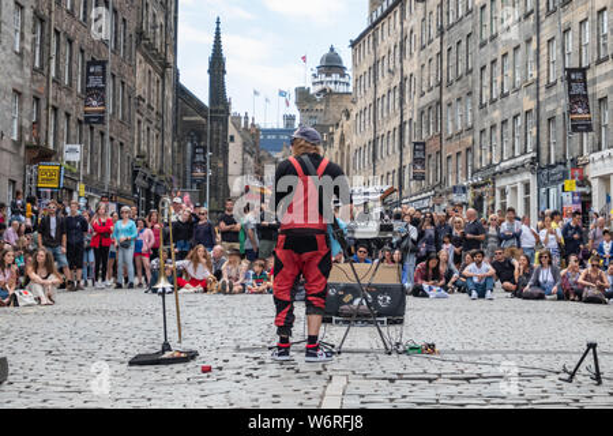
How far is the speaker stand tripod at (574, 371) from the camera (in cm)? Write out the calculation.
Edge pixels: (595, 341), (595, 384)
Actual size ≈ 29.8 cm
Apparent size = 384 - 341 = 43 px
Focal length ≈ 940 px
Distance from the camera = focal length * actual size / apparent size = 940 * 29.8 / 43 = 651.4 cm
